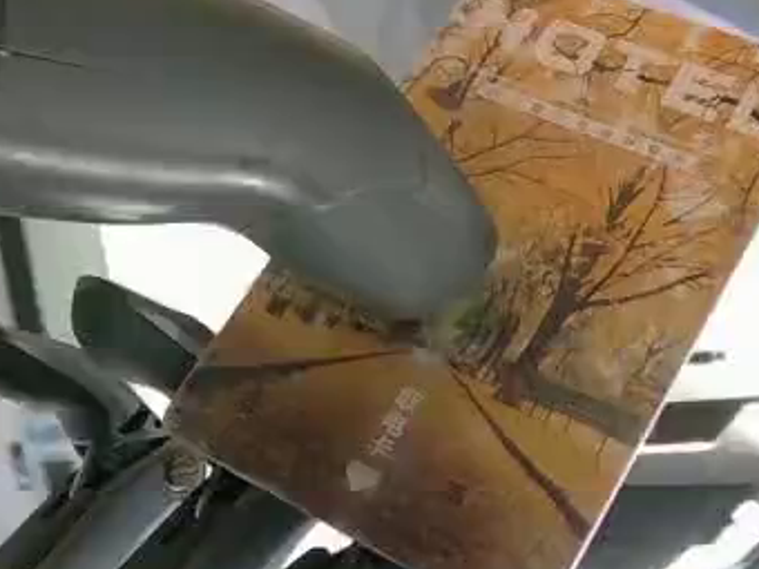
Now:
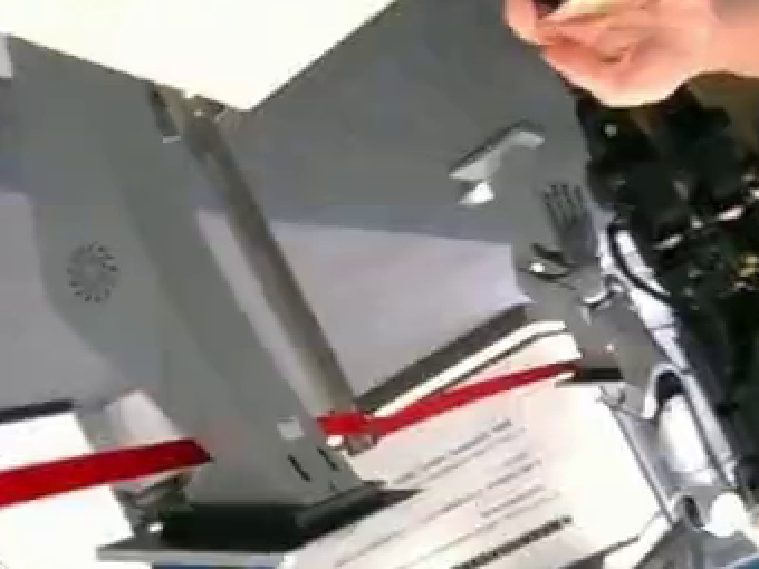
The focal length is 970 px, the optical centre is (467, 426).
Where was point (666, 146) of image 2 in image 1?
out of view
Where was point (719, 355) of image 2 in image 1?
out of view
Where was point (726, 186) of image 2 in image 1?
out of view
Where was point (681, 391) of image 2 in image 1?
out of view
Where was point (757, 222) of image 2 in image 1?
out of view
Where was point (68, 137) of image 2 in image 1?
out of view
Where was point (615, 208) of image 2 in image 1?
out of view
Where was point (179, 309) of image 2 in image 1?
out of view
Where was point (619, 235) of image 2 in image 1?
out of view
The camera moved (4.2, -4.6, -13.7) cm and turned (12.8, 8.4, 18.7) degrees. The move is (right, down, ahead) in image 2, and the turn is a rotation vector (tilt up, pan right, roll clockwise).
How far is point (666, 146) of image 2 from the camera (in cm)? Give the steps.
In image 1: out of view, so can't triangulate
Depth by eye: about 206.4 cm
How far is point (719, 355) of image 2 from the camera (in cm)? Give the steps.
In image 1: out of view, so can't triangulate
Depth by eye: about 205.4 cm
